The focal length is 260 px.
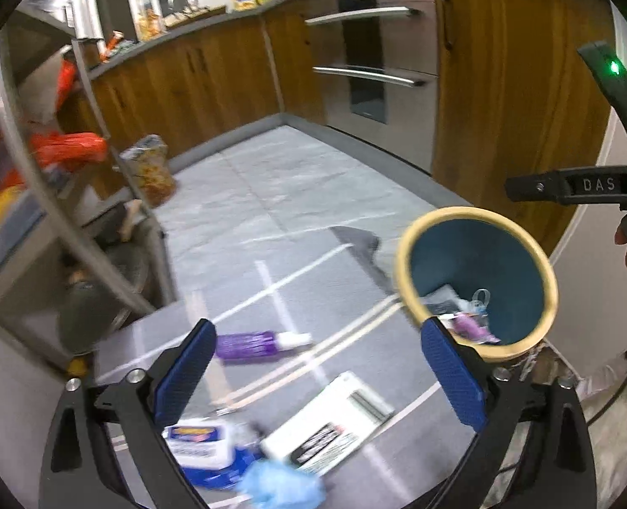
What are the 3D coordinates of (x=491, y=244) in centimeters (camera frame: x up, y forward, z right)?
(1.7, 37.8, 31.5)

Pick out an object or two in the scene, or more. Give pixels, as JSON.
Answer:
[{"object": "mask", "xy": [282, 492]}]

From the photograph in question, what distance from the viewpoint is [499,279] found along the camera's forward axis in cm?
39.1

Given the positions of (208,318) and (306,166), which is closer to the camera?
(208,318)

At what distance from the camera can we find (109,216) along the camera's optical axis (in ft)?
1.960

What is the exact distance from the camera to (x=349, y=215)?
0.803 meters

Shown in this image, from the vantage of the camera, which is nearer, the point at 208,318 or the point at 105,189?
the point at 208,318

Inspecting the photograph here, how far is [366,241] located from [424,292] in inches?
6.41

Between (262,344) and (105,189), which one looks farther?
(105,189)

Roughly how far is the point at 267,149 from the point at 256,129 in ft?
0.838

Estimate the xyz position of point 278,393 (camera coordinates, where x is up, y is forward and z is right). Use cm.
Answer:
(-16.5, 27.2, -4.2)

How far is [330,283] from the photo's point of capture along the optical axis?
36.4 centimetres

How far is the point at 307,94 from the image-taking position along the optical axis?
1.058 m

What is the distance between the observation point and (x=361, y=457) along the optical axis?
20.5 cm

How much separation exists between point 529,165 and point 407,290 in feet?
1.451

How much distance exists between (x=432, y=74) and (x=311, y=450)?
2.546 feet

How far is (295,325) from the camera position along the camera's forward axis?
1.085ft

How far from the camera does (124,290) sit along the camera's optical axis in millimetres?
358
